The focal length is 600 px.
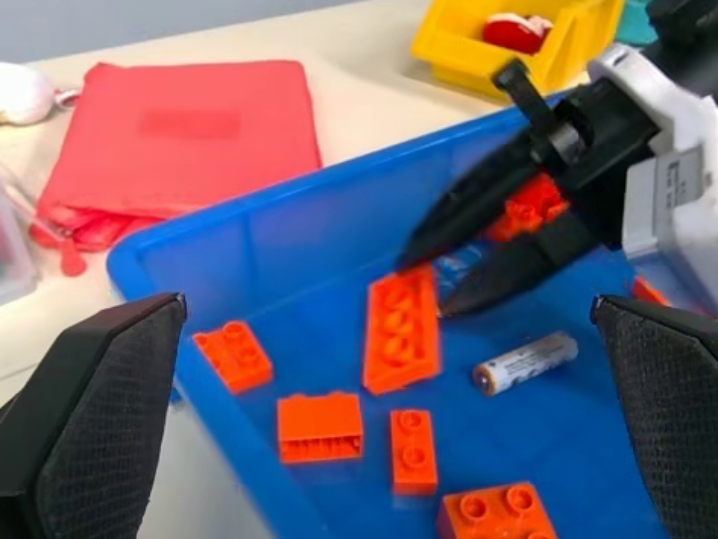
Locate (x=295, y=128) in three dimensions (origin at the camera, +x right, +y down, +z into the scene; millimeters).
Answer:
(-45, -98, 414)

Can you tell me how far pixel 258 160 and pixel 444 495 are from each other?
0.241m

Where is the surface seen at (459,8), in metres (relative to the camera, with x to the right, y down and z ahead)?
(0.090, -0.237, 0.543)

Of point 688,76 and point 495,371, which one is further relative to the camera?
point 495,371

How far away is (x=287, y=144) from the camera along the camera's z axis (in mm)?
397

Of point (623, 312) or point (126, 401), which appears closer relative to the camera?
point (126, 401)

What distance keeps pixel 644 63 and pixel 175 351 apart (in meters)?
0.185

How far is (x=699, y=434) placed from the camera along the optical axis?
7.4 cm

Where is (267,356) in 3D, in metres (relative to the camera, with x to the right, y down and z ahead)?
(-0.041, 0.039, 0.265)

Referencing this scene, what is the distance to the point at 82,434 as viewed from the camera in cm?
6.4

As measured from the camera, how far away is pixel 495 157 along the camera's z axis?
0.258 metres

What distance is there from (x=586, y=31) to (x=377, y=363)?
0.408 metres

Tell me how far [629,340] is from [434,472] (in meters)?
0.135

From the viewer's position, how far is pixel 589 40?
0.542m

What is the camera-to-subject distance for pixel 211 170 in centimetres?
36.3

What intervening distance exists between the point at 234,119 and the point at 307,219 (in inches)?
6.97

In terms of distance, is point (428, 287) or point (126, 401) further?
point (428, 287)

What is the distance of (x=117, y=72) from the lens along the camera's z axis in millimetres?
473

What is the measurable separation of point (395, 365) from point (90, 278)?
0.177 metres

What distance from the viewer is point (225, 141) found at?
39.3cm

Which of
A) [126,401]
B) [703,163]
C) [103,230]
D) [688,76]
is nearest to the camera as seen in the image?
[126,401]

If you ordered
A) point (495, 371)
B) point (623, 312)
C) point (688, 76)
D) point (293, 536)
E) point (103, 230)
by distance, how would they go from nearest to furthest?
point (623, 312), point (293, 536), point (688, 76), point (495, 371), point (103, 230)

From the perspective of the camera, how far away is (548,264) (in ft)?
0.797
